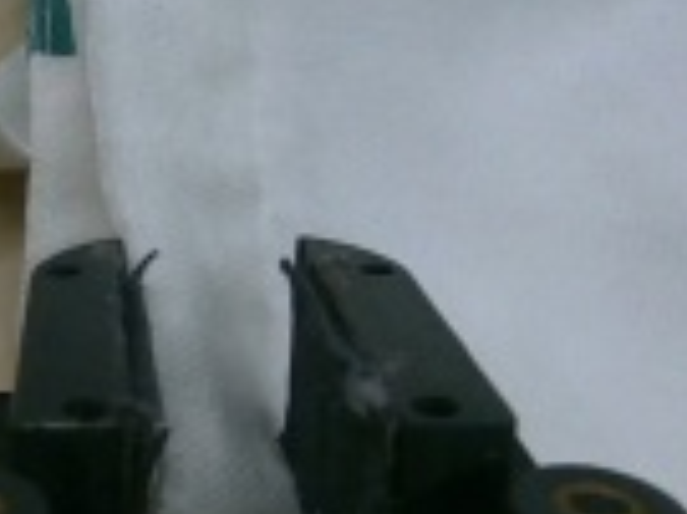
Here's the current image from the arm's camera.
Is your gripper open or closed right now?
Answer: My gripper is open, with a clear gap between its two fingers.
In terms of distance from the camera, does pixel <109, 104> exceed pixel <53, 7>?
Answer: Nope
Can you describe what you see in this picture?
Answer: I see the two dark fingers of my gripper over a large piece of white fabric, with a bit of green and a tan surface at the left edge.
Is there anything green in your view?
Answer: Yes, at the top left.
Say the depth of pixel <17, 190>.
Answer: 5 in from the camera.
